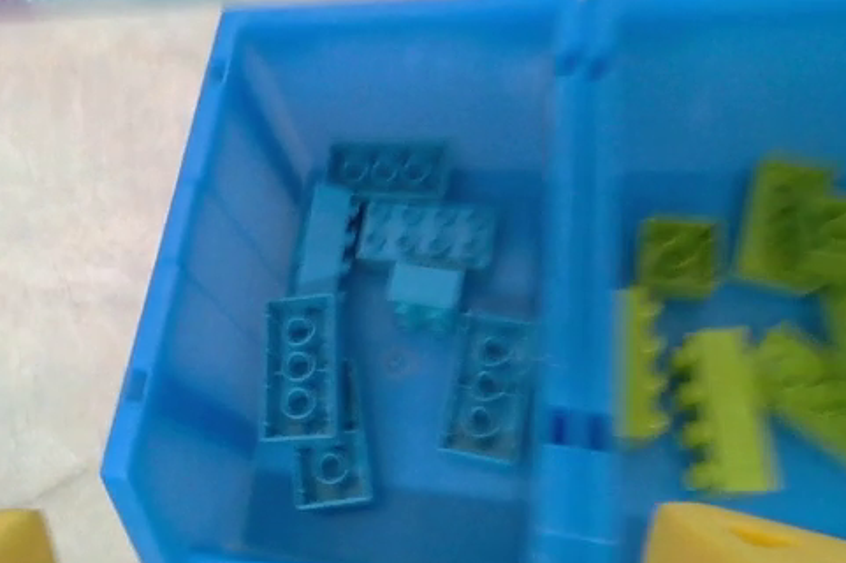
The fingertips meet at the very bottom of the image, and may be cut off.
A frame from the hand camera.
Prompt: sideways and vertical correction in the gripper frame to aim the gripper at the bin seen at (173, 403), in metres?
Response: Left: 0.063 m, down: 0.081 m.

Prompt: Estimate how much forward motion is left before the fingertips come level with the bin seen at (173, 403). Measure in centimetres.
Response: 14.2 cm.

